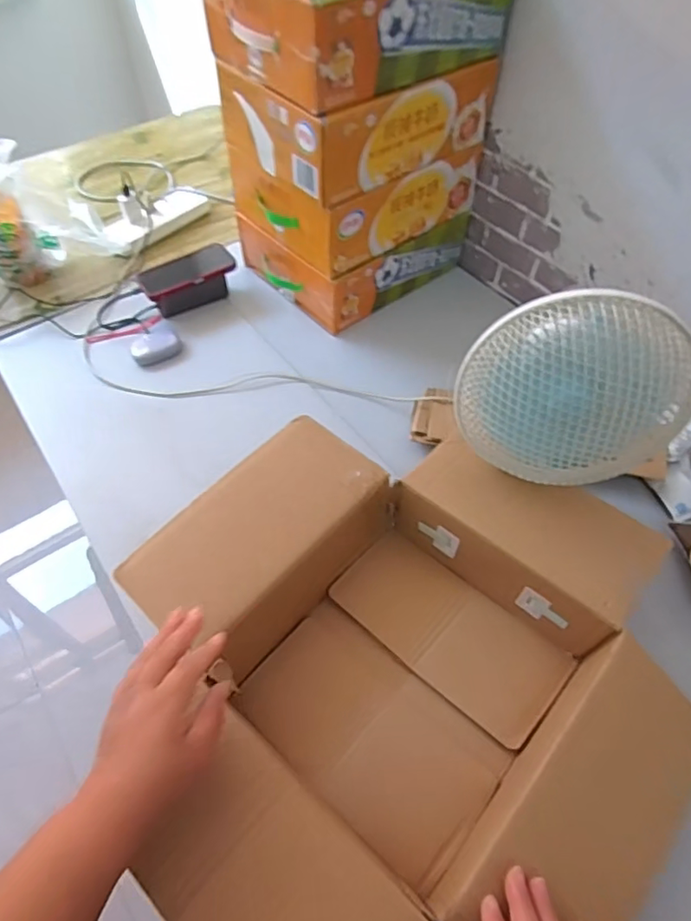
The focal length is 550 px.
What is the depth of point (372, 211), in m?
0.849
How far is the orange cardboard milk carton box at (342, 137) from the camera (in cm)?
81.4
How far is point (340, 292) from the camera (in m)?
0.941
